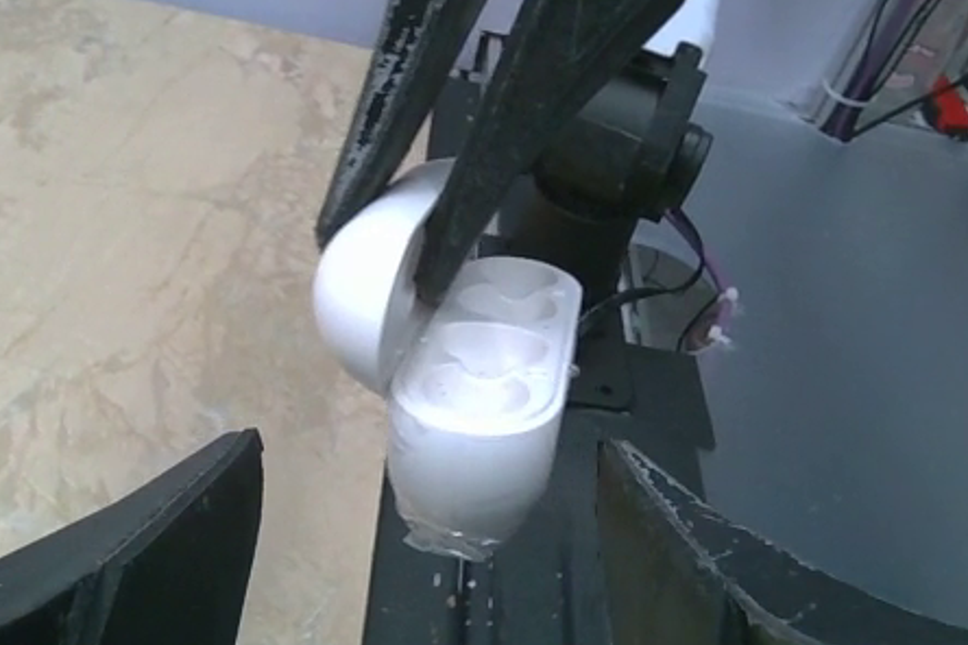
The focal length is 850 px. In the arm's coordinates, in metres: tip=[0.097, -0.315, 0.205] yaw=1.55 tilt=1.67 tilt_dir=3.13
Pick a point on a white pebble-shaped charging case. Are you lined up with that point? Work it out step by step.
White pebble-shaped charging case: pixel (469, 375)
Going straight down, the gripper lands at: (424, 458)
Gap right in the image ~ 0.002 m
Gap up in the image ~ -0.010 m (measured in the arm's xy plane; from this camera angle, the point appears above the landing spot)
Image right, in the arm's axes = (cos(yaw), sin(yaw)) = (cos(1.55), sin(1.55)) = (0.021, 1.000)
Image up, in the arm's axes = (-sin(yaw), cos(yaw)) = (-1.000, 0.021)
Move = gap right * image right + gap up * image up = 0.002 * (0.021, 1.000) + (-0.010) * (-1.000, 0.021) = (0.010, 0.002) m
Target = tip + move = (0.097, -0.315) + (0.010, 0.002) = (0.107, -0.313) m
Length of the move = sqrt(0.010**2 + 0.002**2) = 0.010 m
Lined up (within 0.02 m)? 0.010 < 0.02, so yes
